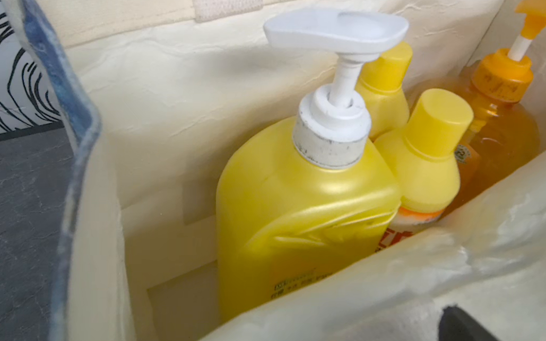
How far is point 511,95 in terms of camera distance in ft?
0.78

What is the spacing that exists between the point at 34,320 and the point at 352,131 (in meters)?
0.33

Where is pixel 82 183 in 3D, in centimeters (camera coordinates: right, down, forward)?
(-4.0, 0.2, 7.7)

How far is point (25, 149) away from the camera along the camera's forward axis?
1.430 feet

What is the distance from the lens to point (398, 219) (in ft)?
0.69

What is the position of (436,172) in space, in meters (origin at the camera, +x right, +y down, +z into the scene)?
(0.090, 0.000, 0.197)

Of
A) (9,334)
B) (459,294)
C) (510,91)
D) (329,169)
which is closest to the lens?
(459,294)

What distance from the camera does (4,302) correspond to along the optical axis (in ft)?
1.10

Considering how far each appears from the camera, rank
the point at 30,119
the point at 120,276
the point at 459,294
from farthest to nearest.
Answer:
the point at 30,119
the point at 459,294
the point at 120,276

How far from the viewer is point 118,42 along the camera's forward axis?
151 mm

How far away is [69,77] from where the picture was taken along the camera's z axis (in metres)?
0.09

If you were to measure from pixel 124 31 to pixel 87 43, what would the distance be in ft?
0.05

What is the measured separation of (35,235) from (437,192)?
1.239ft

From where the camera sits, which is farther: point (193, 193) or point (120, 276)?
point (193, 193)

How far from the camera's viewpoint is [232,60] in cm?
18.6

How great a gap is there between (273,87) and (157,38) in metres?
0.07

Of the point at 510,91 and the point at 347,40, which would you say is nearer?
the point at 347,40

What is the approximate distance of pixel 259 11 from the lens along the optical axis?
179mm

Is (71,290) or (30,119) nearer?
(71,290)

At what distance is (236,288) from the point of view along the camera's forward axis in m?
0.21

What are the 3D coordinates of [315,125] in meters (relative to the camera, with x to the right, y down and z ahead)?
(0.019, -0.019, 0.157)

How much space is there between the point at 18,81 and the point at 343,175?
1.521 feet

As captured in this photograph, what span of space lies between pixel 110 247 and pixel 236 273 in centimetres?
10.9
